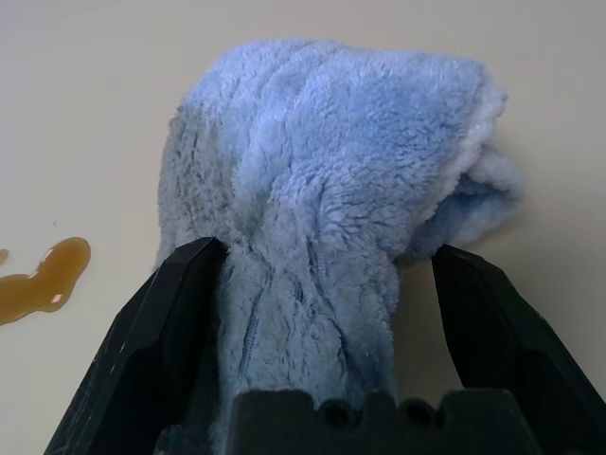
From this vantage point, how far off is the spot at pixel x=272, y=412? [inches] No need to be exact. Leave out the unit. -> 2
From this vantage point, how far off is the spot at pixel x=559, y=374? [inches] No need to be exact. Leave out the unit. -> 3
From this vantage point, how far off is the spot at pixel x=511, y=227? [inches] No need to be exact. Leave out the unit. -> 5
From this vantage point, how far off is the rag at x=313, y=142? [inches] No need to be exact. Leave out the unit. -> 4
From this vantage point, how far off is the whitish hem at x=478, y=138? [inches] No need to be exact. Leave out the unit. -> 4
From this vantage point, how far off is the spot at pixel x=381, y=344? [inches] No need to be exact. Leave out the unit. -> 3
